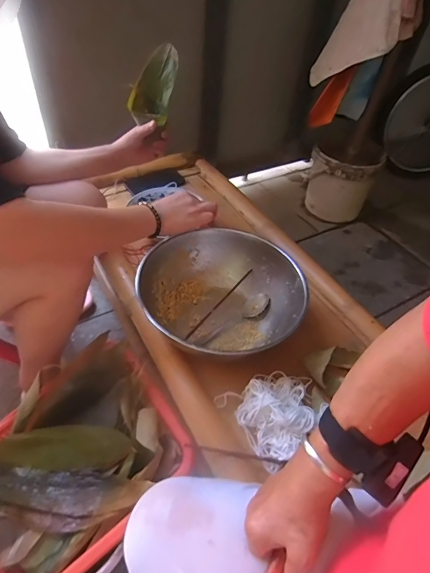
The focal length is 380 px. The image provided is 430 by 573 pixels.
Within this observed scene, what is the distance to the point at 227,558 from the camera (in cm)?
41.2

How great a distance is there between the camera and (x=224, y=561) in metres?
0.410

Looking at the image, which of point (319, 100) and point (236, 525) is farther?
point (319, 100)

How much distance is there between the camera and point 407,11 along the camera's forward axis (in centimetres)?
105.2

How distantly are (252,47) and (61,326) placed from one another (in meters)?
1.289

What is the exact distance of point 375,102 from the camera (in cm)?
125.9

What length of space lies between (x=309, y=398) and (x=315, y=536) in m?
0.322

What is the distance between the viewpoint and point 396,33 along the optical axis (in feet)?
3.484

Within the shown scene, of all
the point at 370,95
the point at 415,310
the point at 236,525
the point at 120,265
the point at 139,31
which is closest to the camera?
the point at 415,310

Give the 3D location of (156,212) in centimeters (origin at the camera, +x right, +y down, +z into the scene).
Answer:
(-10.2, -12.9, 66.7)

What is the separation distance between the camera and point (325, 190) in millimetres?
1465

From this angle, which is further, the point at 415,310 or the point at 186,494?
the point at 186,494

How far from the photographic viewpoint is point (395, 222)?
5.320ft

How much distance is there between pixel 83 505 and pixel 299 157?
160.6 centimetres

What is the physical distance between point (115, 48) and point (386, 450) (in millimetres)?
1844

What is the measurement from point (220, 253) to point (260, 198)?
0.884 m

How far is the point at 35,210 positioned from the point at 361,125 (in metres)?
1.197

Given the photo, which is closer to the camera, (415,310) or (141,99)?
(415,310)

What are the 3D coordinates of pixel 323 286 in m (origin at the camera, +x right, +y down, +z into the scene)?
(0.243, -0.001, 0.856)

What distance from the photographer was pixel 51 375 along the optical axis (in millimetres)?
721

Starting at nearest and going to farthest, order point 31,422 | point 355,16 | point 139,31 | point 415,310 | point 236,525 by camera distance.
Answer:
point 415,310
point 236,525
point 31,422
point 355,16
point 139,31

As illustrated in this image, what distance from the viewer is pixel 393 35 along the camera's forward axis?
1059 mm

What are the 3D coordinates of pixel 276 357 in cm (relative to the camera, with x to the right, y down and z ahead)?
(11.3, 13.2, 71.0)
